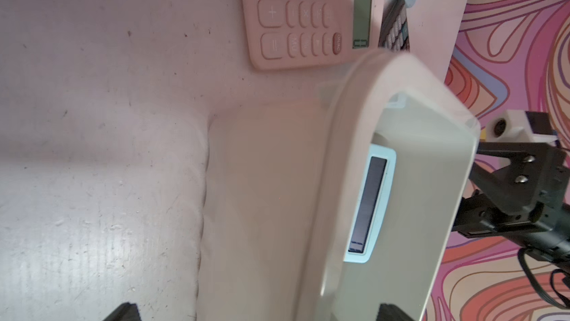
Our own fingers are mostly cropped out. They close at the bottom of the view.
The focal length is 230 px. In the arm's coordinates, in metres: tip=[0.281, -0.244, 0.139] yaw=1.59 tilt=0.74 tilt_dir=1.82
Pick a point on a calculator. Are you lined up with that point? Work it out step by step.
Calculator: pixel (308, 27)
Where the gripper would land if lowered straight down: (168, 217)
Error right in the image: about 0.133 m
Error up in the image: about 0.142 m
Image right, in the arm's axes = (cos(yaw), sin(yaw)) = (cos(1.59), sin(1.59)) = (-0.019, 1.000)
Image up, in the arm's axes = (-sin(yaw), cos(yaw)) = (-1.000, -0.019)
Move = error right * image right + error up * image up = 0.133 * (-0.019, 1.000) + 0.142 * (-1.000, -0.019) = (-0.145, 0.130) m
New position = tip + move = (0.281, -0.244) + (-0.145, 0.130) = (0.136, -0.114) m
Distance to move = sqrt((-0.145)^2 + 0.130^2) = 0.195 m
Lined up (within 0.02 m)? 0.195 >= 0.02, so no
